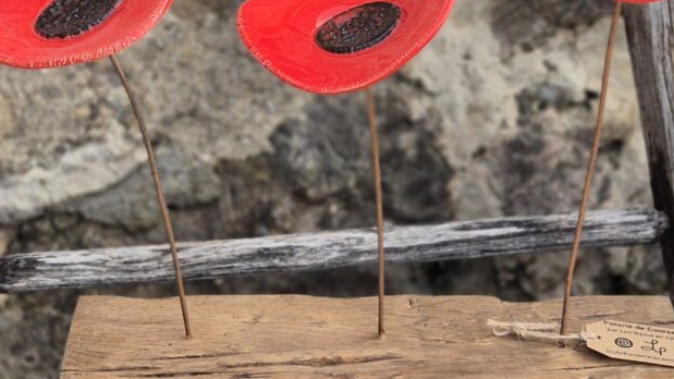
Let me know the length of the rusty metal stem near x=589, y=166. In inches, please.
Answer:
Approx. 6.1 inches
How far is the rusty metal stem near x=589, y=166 from me, looking through this camera, in inches?
Answer:
Approx. 40.2 inches
